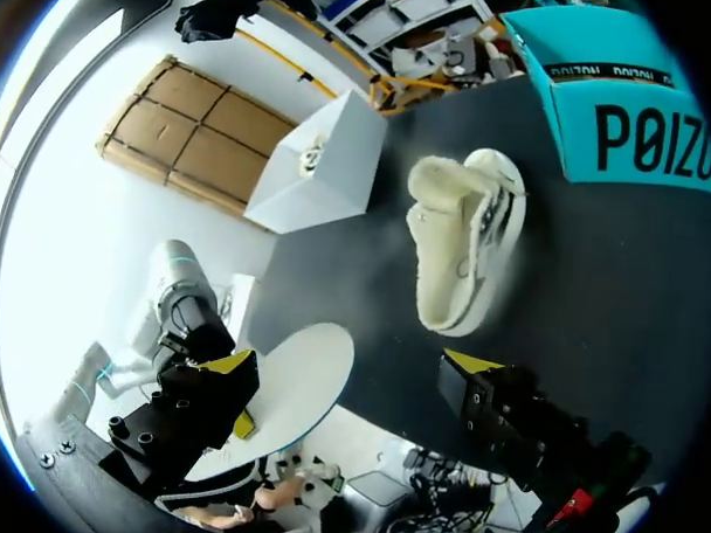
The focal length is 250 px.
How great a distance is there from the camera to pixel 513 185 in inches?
9.21

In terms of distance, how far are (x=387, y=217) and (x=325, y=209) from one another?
0.494 feet

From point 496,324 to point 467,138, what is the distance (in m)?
0.328

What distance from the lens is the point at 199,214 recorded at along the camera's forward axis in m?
1.256

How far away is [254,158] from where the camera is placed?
4.446 feet

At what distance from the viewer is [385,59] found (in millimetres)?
1871

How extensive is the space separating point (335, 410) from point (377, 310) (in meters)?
1.177

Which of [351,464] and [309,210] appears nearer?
[309,210]

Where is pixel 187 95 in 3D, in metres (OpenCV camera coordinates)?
(-1.055, -1.095, 1.008)

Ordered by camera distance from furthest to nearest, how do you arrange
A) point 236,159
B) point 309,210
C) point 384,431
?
point 236,159, point 384,431, point 309,210

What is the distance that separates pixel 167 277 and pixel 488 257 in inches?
15.61

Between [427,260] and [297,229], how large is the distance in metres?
0.487

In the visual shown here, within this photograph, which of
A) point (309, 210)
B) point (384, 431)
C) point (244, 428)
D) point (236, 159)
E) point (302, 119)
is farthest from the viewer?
point (302, 119)

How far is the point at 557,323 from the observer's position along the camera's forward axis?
19.9cm

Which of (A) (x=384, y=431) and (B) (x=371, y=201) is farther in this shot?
(A) (x=384, y=431)

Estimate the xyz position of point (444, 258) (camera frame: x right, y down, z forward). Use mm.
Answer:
(109, -9, 289)

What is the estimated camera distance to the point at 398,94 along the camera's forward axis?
6.449 ft

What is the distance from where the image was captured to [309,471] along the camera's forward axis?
42.31 inches

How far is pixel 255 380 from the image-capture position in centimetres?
10.3

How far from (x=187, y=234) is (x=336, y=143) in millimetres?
1225

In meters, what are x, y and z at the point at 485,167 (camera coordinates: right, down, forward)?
(0.151, -0.114, 0.242)

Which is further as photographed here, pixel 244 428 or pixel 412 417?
pixel 412 417

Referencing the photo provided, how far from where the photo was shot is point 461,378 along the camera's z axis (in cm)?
7.9
